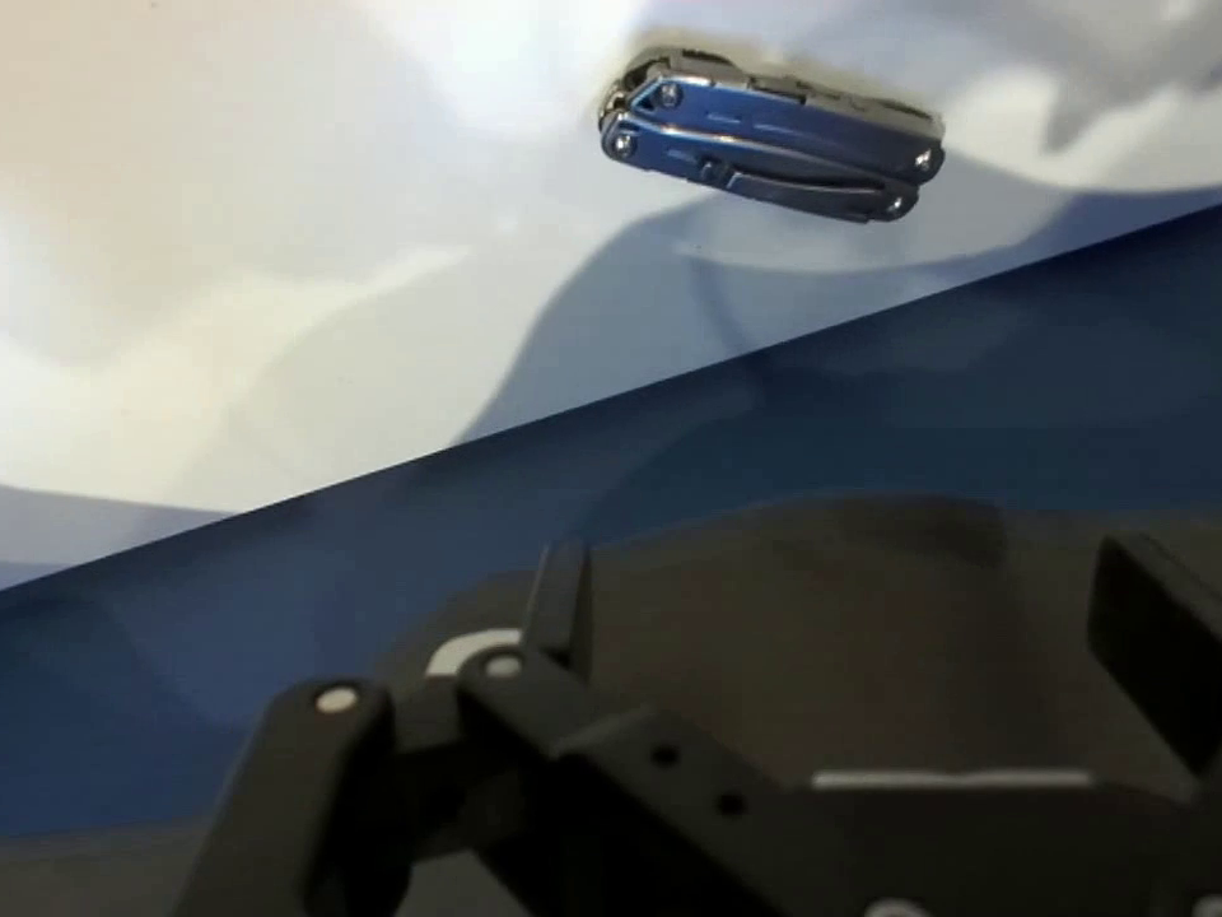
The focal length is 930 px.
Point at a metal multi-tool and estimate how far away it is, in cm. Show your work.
Pixel: (821, 150)
Opposite edges: (607, 94), (931, 177)
Span in pixels = sqrt((931 - 607)**2 + (177 - 94)**2) = 334 px
Actual span ~ 9.8 cm
Depth = focal length * actual span / span in pixels = 930 * 9.8 / 334 = 27.3 cm
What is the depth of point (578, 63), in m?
0.246
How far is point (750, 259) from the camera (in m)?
0.309
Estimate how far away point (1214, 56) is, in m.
0.264
